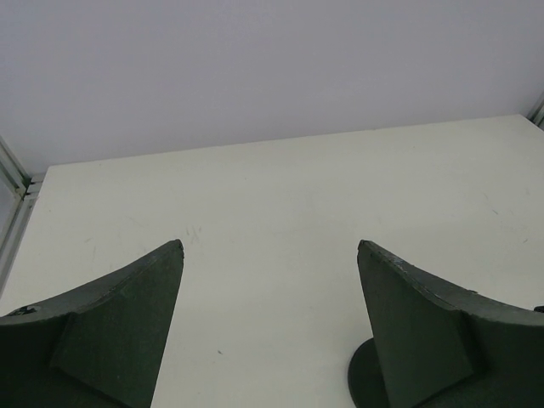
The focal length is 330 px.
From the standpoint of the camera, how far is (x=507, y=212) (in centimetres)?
59.3

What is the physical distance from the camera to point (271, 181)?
637mm

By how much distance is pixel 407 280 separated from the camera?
96 mm

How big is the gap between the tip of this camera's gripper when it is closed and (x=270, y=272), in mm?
358

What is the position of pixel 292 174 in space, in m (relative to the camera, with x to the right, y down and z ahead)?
(0.035, -0.067, 0.649)

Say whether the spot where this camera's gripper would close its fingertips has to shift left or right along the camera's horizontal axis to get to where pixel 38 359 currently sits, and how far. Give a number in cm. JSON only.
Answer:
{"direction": "left", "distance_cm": 4.0}

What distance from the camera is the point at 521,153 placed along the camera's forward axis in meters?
0.711

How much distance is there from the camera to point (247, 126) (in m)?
0.689

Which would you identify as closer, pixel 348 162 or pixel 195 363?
pixel 195 363

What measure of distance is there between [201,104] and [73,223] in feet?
1.011

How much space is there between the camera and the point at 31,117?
582mm

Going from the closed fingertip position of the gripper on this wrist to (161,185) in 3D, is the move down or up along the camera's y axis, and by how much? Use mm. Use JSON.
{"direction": "up", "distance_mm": 61}

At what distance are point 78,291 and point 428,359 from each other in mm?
92

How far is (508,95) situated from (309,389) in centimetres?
79.3

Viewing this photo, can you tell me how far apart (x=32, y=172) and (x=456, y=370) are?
2.620 ft

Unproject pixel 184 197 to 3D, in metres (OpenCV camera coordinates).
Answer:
(-0.162, -0.021, 0.603)

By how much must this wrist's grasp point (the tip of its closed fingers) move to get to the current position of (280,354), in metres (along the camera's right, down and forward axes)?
(0.010, 0.165, 0.269)

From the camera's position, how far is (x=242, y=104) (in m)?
0.650

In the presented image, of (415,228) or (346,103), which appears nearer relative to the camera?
(415,228)

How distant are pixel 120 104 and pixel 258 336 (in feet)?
1.534

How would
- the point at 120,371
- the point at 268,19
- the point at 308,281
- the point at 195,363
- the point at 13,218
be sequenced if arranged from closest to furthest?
1. the point at 120,371
2. the point at 195,363
3. the point at 308,281
4. the point at 268,19
5. the point at 13,218

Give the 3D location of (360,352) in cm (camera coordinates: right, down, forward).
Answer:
(10.6, 17.5, 40.7)

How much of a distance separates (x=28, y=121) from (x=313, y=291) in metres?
0.574

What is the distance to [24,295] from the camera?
468 millimetres

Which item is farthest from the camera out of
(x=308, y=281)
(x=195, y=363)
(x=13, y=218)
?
(x=13, y=218)

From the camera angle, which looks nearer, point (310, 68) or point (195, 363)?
point (195, 363)

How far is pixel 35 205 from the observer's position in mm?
587
